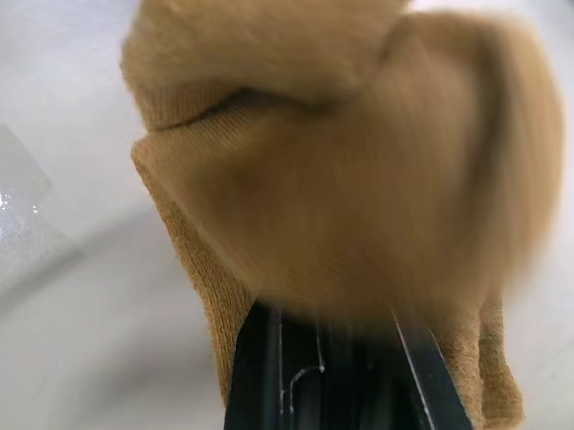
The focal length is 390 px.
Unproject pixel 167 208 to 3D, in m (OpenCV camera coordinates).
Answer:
(-0.026, -0.001, 0.085)

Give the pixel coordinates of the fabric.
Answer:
[361,176]

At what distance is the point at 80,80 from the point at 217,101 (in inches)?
3.60

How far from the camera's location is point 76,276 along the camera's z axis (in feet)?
0.347

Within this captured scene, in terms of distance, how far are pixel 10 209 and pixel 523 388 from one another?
151 millimetres

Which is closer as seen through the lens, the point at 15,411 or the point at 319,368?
the point at 319,368

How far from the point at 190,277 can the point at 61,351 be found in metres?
0.039

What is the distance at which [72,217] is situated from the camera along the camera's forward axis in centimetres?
11.3

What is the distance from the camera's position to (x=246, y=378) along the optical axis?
0.058 m

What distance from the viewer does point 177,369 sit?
9.6 cm

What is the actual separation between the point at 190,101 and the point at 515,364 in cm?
10.2

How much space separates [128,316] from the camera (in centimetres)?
10.2

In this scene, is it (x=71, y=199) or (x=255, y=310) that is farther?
(x=71, y=199)

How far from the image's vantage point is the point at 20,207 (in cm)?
11.4

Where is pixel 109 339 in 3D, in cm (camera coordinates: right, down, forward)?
(-4.6, 3.2, 9.9)

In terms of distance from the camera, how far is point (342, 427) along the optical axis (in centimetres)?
6.4

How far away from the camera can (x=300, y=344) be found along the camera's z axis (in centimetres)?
6.5
